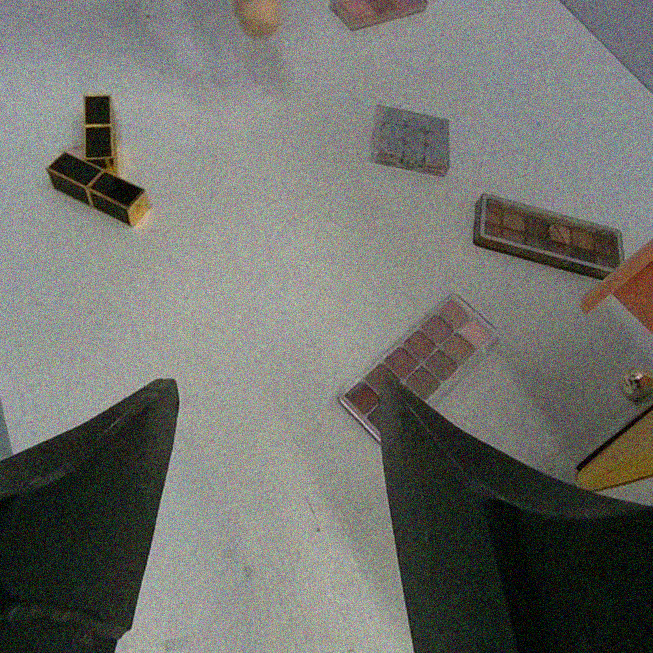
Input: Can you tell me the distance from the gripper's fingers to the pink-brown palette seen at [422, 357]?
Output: roughly 0.254 metres
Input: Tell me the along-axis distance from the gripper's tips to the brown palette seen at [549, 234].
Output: 0.275 metres.
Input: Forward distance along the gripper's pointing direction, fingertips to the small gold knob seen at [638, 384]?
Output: 0.106 metres along the approach axis.
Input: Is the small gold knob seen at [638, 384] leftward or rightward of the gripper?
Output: That's right.
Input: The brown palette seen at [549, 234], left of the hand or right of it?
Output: Pretty sure it's right.
